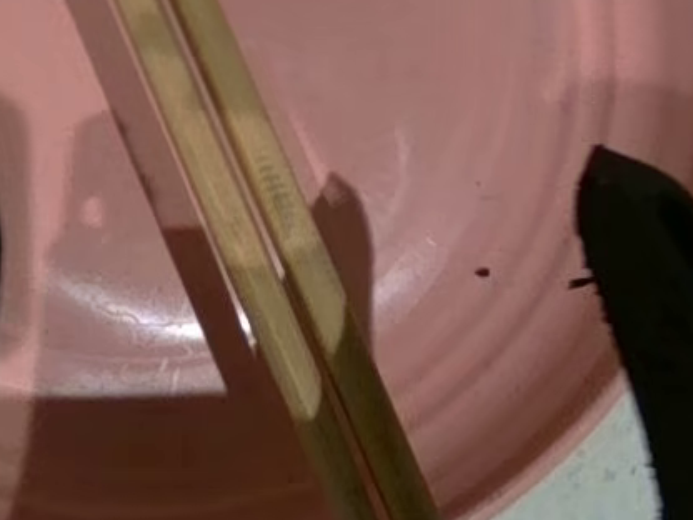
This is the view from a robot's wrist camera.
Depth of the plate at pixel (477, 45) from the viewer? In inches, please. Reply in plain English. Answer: The depth of the plate at pixel (477, 45) is 7.6 inches.
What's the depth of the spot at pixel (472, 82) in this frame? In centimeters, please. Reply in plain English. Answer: The spot at pixel (472, 82) has a depth from the camera of 19.4 centimeters.
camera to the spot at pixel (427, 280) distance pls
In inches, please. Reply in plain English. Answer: In this image, the depth of the spot at pixel (427, 280) is roughly 7.5 inches.
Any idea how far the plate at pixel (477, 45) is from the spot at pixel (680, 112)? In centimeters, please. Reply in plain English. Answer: The 3D distance between the plate at pixel (477, 45) and the spot at pixel (680, 112) comes to 3.5 centimeters.
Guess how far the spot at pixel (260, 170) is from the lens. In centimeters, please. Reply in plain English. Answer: The depth of the spot at pixel (260, 170) is 16.1 centimeters.
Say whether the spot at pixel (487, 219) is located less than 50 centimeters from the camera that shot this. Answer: Yes
